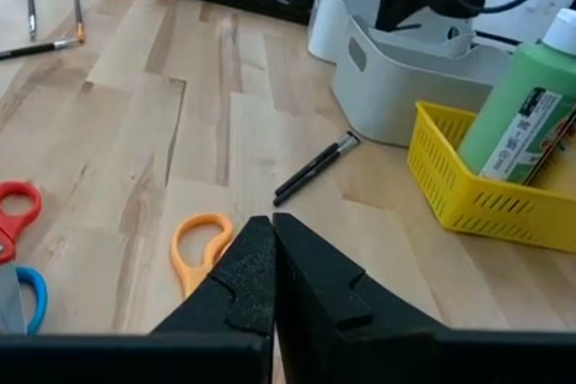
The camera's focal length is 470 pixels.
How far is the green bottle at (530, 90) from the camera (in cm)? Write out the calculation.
Physical span ≈ 4.7 cm
Edge pixels: (505, 74), (569, 116)
Span in pixels = √((569 − 505)² + (116 − 74)²) = 77 px
Distance from the camera = focal length × physical span ÷ span in pixels = 470 × 4.7 ÷ 77 = 28.7 cm
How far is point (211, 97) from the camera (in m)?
0.442
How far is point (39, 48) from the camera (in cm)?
43.9
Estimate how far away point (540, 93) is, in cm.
29.2
